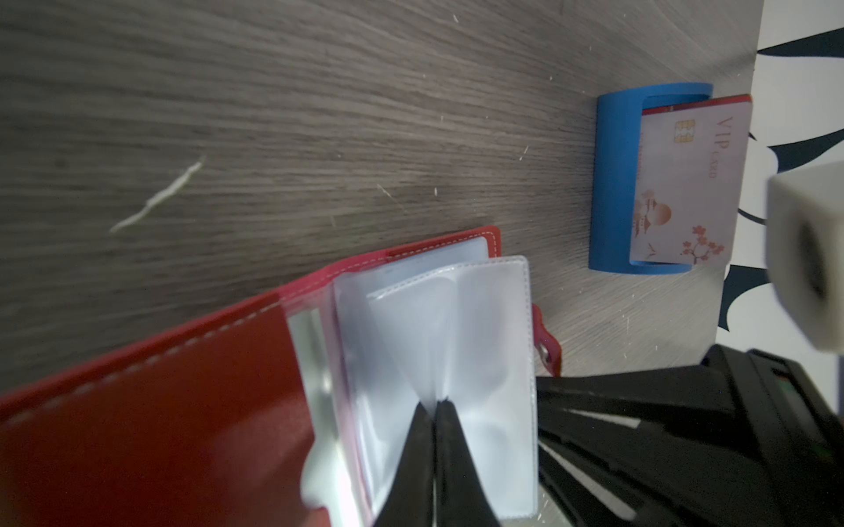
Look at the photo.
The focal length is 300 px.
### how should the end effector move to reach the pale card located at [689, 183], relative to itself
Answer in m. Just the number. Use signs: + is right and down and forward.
(+0.156, -0.046, +0.111)

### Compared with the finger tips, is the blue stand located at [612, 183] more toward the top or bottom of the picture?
top

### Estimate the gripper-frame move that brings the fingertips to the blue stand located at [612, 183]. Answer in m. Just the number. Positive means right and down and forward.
(+0.117, -0.043, +0.122)

